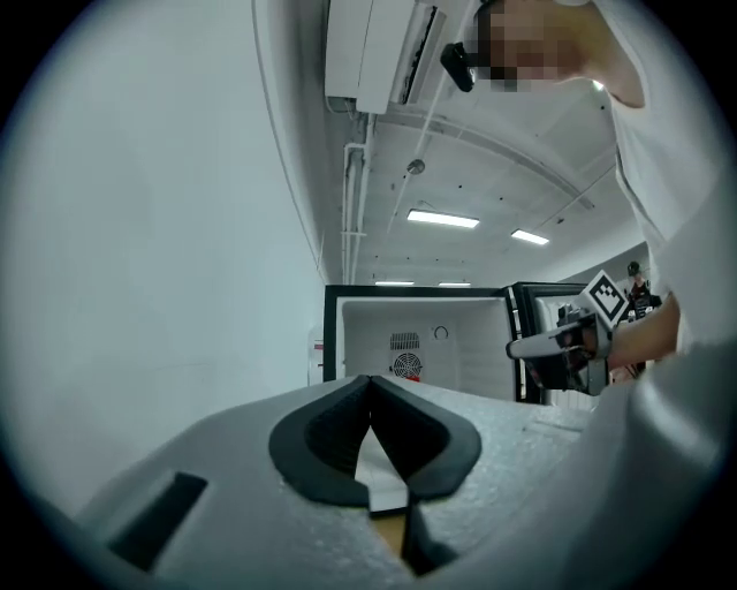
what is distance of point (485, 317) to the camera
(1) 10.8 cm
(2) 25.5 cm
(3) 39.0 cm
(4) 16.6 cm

3

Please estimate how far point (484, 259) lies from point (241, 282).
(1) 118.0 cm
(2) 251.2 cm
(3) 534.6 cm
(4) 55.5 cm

3

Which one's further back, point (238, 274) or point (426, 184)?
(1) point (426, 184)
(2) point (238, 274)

1

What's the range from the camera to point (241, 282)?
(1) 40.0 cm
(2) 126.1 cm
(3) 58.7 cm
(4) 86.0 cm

3

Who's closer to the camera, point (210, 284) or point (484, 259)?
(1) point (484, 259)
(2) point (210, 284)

2

